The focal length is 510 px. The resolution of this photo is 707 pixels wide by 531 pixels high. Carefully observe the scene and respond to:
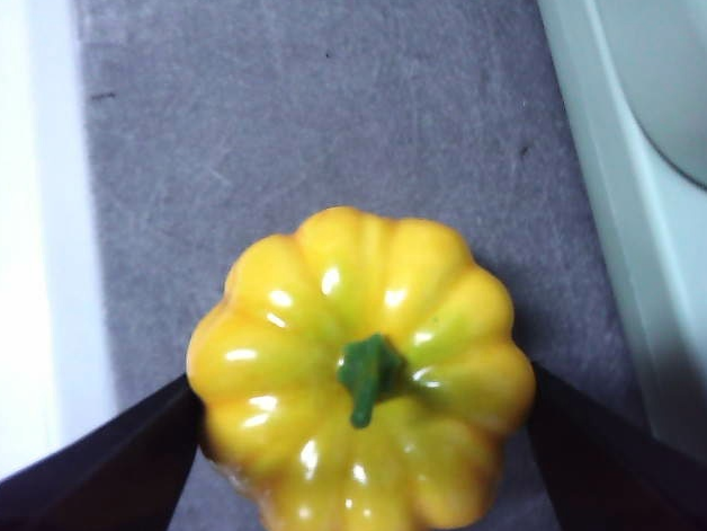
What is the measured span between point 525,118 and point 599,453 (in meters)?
0.116

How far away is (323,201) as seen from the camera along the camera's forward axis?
6.57 inches

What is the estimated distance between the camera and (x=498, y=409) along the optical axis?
105 millimetres

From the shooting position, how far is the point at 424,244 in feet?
0.373

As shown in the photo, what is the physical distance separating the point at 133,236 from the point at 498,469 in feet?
0.429

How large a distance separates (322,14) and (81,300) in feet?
0.413

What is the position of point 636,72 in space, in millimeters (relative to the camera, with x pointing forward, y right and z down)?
(101, 57, -39)

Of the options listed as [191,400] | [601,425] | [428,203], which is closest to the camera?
[601,425]

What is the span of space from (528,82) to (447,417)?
0.392 feet

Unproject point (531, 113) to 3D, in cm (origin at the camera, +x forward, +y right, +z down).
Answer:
(16.8, 5.9, -5.1)

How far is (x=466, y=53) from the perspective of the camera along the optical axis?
17.3 cm

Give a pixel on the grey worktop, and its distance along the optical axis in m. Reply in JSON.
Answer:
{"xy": [331, 105], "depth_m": 0.172}

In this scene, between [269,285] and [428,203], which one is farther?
[428,203]

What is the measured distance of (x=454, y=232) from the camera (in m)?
0.119

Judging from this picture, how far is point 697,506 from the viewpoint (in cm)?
6.7

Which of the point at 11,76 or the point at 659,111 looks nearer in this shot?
the point at 659,111

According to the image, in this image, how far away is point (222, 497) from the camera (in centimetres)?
15.4

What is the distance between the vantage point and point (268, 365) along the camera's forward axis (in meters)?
0.104
